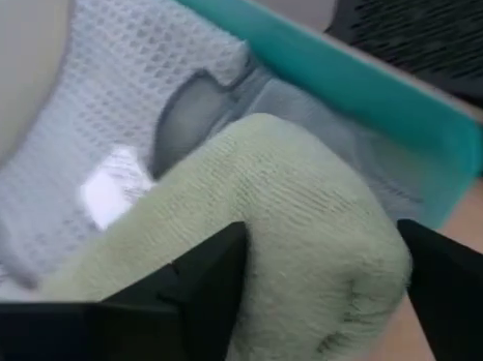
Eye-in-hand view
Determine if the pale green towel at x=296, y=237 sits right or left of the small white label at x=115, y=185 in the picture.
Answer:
Right
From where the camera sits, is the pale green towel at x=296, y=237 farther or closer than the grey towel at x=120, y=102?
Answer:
Closer
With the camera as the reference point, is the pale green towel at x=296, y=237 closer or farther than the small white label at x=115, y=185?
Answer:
Closer
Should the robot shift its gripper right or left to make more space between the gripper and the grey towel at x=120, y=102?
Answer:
Right
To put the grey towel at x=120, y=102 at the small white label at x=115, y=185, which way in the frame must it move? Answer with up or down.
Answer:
Down
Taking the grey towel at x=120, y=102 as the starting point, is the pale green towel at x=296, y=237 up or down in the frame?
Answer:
Down
